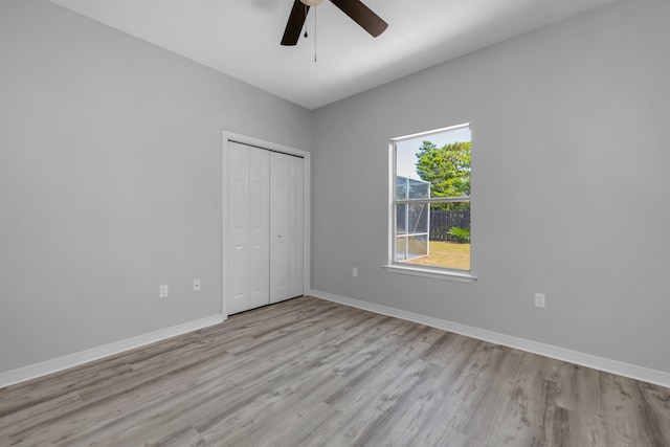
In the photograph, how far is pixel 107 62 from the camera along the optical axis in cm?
239

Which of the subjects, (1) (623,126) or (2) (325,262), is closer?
(1) (623,126)

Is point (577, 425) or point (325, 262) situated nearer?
point (577, 425)

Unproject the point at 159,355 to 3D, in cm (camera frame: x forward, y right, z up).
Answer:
(239, -151, -113)

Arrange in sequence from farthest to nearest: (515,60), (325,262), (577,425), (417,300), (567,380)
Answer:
(325,262)
(417,300)
(515,60)
(567,380)
(577,425)

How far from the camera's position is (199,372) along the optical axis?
2129 mm

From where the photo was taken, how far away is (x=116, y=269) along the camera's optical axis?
2434 mm

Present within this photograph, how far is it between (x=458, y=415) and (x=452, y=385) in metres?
0.30

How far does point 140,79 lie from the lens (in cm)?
258

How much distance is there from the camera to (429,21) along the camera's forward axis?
90.7 inches

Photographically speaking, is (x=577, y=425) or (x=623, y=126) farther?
(x=623, y=126)

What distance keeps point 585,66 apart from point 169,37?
11.7 ft

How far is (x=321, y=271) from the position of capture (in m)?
4.12

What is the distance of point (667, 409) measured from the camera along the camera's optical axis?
169cm

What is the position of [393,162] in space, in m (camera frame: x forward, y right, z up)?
(3.47, 0.72, 0.76)

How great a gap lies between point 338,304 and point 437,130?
8.20 ft

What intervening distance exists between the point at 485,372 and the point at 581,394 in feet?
1.85

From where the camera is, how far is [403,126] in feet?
10.7

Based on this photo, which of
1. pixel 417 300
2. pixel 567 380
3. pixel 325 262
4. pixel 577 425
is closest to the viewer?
pixel 577 425

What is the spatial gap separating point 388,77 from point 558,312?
9.54ft

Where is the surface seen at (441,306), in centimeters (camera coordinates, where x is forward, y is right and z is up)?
(296, 113, -88)

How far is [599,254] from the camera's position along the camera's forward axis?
2.17 meters

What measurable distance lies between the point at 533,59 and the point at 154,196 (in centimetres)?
366
